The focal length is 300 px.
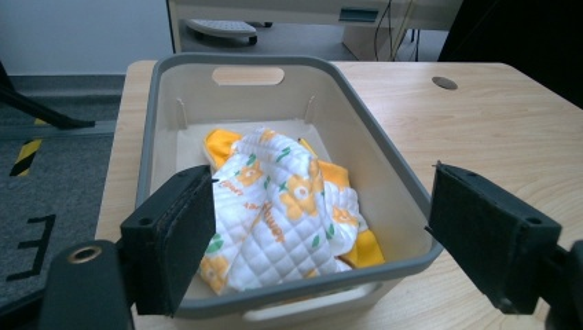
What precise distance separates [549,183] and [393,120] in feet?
0.708

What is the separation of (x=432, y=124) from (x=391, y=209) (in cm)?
26.4

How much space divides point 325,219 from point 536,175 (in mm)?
362

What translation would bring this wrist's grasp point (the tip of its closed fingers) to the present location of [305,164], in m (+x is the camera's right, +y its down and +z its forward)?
(0.000, -0.008, 0.090)

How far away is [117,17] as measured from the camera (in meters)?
1.196

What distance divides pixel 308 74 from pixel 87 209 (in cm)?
90.9

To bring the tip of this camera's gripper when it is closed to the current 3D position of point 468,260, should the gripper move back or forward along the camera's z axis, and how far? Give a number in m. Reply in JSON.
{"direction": "back", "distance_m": 0.032}

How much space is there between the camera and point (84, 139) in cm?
113.0

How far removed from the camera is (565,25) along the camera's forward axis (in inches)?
38.33

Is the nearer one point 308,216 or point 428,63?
point 308,216

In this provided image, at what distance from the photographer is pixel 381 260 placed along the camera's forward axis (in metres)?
0.254

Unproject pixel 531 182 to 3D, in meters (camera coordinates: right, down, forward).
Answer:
(0.314, 0.022, 0.387)

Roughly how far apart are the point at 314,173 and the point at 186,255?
0.461ft

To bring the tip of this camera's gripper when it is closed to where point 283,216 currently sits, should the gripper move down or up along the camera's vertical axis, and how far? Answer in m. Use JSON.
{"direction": "down", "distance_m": 0.024}

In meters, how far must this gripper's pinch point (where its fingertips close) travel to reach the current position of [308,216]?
0.079

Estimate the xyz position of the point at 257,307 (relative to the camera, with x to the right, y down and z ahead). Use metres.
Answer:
(-0.018, 0.074, 0.154)

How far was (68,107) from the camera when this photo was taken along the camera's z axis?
125.3 cm

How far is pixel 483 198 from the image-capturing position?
7.5cm

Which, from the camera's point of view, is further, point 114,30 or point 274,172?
point 114,30

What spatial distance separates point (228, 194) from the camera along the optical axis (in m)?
0.242

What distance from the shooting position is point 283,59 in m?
0.343

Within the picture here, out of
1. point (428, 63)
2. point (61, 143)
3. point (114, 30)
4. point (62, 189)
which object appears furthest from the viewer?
point (114, 30)

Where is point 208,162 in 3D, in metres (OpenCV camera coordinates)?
(-0.091, -0.003, 0.325)

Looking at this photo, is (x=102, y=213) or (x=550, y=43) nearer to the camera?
(x=102, y=213)

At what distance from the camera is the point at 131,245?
0.209 ft

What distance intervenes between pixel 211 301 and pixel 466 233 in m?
0.116

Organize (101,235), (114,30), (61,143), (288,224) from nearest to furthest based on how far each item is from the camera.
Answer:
1. (288,224)
2. (101,235)
3. (61,143)
4. (114,30)
